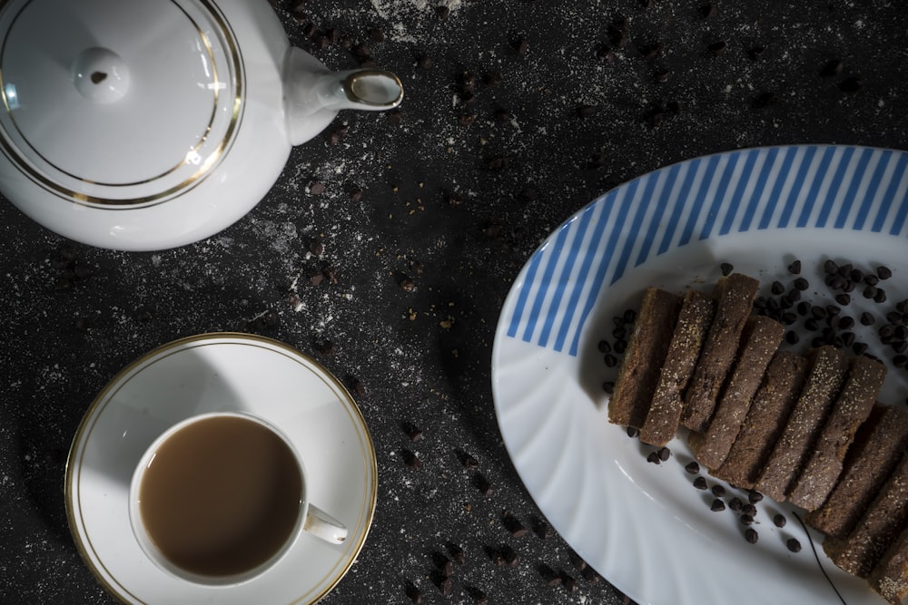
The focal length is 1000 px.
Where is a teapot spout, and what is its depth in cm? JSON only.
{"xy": [330, 93], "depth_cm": 39.5}
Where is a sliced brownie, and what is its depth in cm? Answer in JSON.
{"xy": [719, 347], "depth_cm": 50.8}
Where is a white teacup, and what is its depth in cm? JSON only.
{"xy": [223, 499], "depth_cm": 48.5}
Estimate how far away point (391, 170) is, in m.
0.54
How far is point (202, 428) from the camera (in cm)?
47.7
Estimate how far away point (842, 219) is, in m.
0.53
